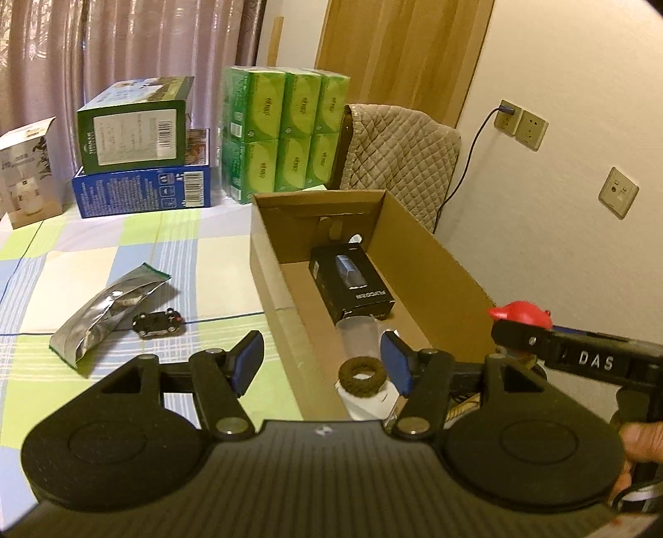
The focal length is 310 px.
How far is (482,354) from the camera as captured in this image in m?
0.328

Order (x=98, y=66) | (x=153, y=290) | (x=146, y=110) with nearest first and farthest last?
(x=153, y=290), (x=146, y=110), (x=98, y=66)

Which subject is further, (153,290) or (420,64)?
(420,64)

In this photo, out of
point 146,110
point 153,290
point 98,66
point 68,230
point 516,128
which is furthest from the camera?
point 98,66

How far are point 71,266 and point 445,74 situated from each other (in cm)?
101.4

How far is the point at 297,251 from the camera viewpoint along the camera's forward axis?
0.485 meters

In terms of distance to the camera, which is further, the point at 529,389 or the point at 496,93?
the point at 496,93

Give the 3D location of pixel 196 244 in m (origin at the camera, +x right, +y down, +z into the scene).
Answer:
(-0.214, -0.032, 0.492)

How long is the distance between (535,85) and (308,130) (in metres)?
0.628

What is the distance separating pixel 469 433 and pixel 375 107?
0.793 m

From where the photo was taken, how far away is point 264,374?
34.7 centimetres

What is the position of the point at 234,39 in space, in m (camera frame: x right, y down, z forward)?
(-0.398, -0.998, 1.080)

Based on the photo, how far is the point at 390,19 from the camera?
580 mm

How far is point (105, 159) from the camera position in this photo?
427 millimetres

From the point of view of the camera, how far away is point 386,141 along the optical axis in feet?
2.529

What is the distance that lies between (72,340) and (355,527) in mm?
380

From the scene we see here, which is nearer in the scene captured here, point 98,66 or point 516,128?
point 516,128

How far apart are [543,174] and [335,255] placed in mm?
616

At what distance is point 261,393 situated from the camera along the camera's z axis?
1.073ft

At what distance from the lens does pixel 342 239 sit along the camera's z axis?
0.505 m

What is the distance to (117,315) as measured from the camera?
31.7 cm

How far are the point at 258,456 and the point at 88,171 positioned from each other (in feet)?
1.948

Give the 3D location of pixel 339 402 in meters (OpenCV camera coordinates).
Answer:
(0.011, 0.098, 0.201)
